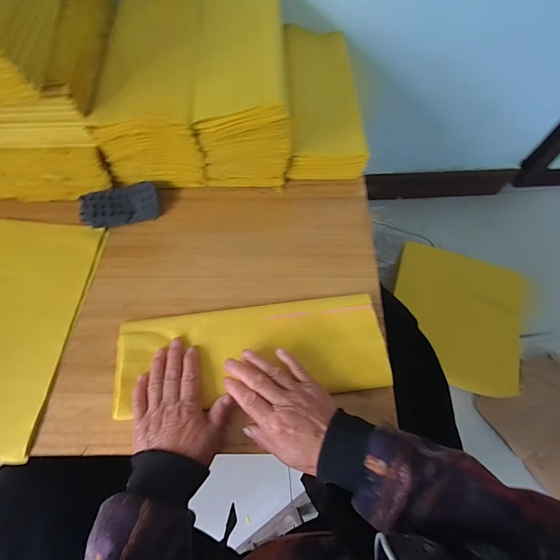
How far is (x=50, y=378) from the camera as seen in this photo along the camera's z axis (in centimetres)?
39.3

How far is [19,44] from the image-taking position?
0.334 meters

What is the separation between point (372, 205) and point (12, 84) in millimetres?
936

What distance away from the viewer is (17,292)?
0.428 meters

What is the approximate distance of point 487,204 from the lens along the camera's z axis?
3.816 ft

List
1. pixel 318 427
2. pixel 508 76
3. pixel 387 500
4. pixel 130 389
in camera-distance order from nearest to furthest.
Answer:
pixel 387 500
pixel 318 427
pixel 130 389
pixel 508 76

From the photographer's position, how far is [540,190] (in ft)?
3.756

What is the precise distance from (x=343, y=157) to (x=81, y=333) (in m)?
0.439

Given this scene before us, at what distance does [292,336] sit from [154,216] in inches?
10.69

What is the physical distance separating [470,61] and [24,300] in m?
1.322

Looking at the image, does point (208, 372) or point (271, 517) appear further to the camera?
point (271, 517)

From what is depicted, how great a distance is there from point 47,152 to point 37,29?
0.141m

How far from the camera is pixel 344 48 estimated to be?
0.609 metres

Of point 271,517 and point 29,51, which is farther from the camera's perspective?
point 271,517

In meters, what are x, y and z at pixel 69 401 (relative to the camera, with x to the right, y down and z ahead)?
(-0.244, 0.140, 0.384)

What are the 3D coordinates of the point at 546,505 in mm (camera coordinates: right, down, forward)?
(206, 174, 256)

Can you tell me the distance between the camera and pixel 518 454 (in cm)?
76.5

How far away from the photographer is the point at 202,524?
0.680 metres

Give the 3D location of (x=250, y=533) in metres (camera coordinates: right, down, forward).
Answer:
(-0.061, 0.529, 0.691)

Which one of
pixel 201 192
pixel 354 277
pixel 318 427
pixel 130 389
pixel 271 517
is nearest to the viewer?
pixel 318 427

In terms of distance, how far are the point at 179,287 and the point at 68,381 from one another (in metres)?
0.169

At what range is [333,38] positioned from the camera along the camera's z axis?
0.608 metres

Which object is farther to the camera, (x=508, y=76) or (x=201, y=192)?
(x=508, y=76)
